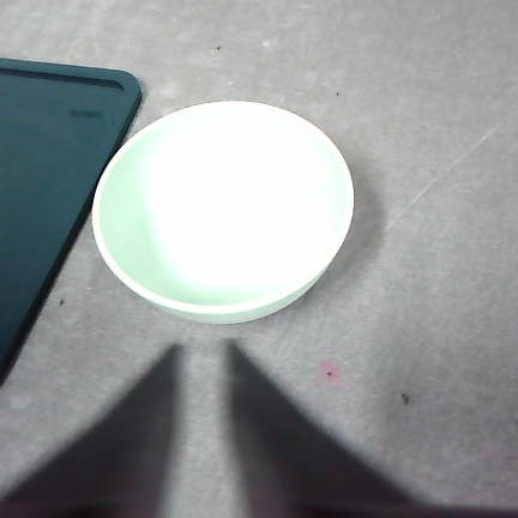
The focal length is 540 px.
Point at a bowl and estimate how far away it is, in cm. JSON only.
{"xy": [224, 205], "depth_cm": 34.9}
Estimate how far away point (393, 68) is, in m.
0.394
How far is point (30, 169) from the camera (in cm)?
38.0
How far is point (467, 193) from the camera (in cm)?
32.8
